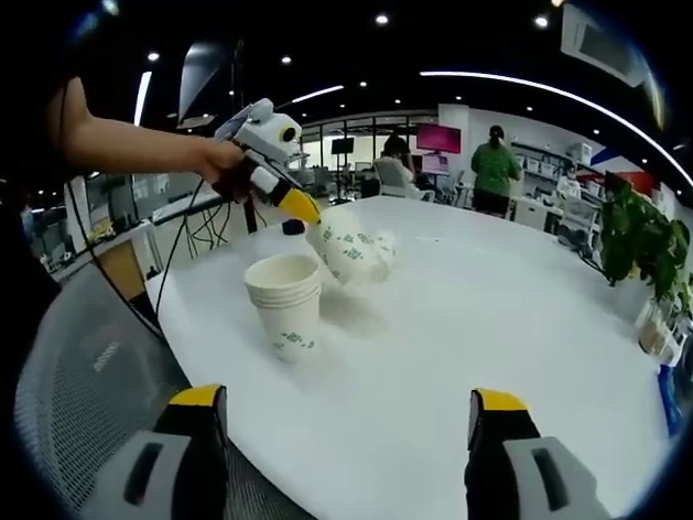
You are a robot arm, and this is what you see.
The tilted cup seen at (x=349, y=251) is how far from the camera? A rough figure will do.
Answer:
25 cm
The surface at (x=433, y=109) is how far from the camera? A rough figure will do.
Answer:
427 cm
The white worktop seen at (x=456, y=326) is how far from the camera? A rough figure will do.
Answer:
28 cm
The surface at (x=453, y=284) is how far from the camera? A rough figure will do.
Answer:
39 cm
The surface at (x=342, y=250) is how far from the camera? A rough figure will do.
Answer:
25 cm
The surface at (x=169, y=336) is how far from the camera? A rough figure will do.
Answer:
26 cm
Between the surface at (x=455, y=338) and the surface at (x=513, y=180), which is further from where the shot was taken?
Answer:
The surface at (x=513, y=180)
